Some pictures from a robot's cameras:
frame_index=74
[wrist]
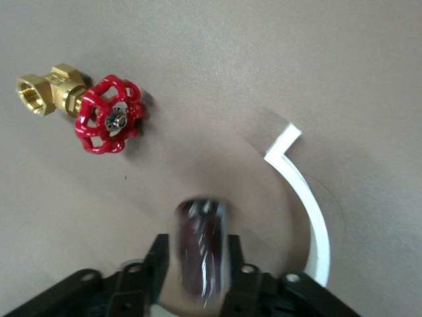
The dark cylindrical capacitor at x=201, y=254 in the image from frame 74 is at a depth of 14.2 centimetres.
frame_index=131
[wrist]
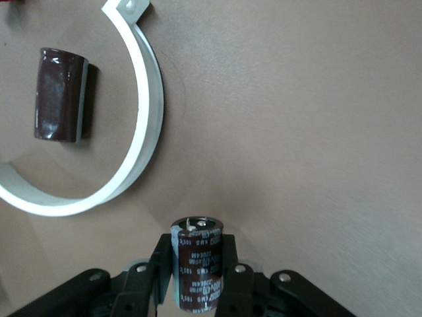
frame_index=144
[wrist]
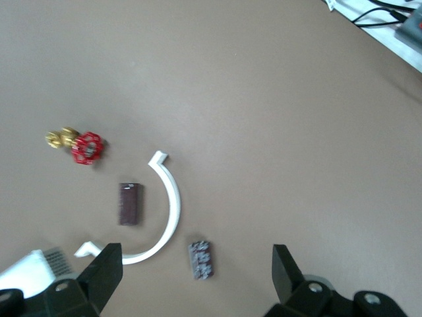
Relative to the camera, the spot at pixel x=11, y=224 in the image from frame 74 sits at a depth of 22.1 centimetres.
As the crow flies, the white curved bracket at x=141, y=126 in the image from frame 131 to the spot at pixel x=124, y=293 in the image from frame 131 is 9.6 centimetres.
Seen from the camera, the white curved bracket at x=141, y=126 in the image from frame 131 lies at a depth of 15.8 centimetres.
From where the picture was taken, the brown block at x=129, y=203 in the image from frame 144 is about 37.1 centimetres away.
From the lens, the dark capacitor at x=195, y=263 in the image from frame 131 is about 13.6 centimetres away.
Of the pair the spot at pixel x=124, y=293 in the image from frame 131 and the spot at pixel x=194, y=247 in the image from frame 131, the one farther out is the spot at pixel x=194, y=247 in the image from frame 131.
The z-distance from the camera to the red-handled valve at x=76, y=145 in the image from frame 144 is 35.7 centimetres.
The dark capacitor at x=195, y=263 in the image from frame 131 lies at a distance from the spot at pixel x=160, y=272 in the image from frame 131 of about 2.0 centimetres.
